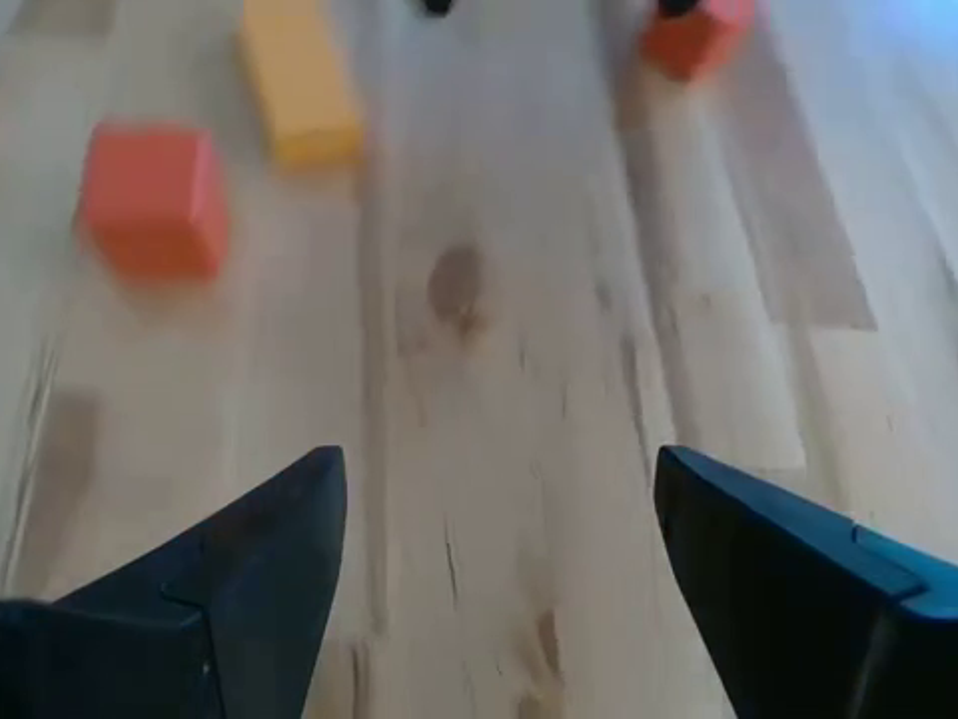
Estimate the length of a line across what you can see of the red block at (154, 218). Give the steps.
Physical size ≈ 4.3 cm
Edges: (154, 122), (154, 282)
Apparent size = 282 − 122 = 160 px
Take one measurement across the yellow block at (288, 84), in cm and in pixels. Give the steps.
Physical size ≈ 3.0 cm
Edges: (255, 95), (343, 69)
Apparent size = √((343 − 255)² + (95 − 69)²) = 92 px
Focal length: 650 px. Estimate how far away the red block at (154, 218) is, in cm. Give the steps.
Distance from the camera = focal length × physical size ÷ apparent size = 650 × 4.3 ÷ 160 = 17.5 cm
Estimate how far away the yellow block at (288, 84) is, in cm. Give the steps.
Distance from the camera = focal length × physical size ÷ apparent size = 650 × 3.0 ÷ 92 = 21.2 cm
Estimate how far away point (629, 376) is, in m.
0.203
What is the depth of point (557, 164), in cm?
23.3
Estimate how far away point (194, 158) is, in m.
0.171
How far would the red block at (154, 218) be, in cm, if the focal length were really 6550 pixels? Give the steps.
Distance from the camera = focal length × physical size ÷ apparent size = 6550 × 4.3 ÷ 160 = 176.0 cm
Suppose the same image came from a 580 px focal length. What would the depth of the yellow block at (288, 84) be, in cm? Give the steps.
Distance from the camera = focal length × physical size ÷ apparent size = 580 × 3.0 ÷ 92 = 18.9 cm
